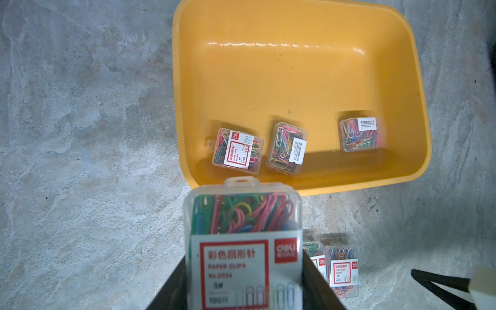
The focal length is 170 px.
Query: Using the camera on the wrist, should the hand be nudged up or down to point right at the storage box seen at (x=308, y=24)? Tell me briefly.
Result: Looks like up.
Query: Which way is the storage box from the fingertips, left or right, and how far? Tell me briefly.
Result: 3.9 inches to the right or so.
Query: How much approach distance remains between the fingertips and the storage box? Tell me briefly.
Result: That'd be 10.6 inches.
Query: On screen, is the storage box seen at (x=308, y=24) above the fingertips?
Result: Yes.
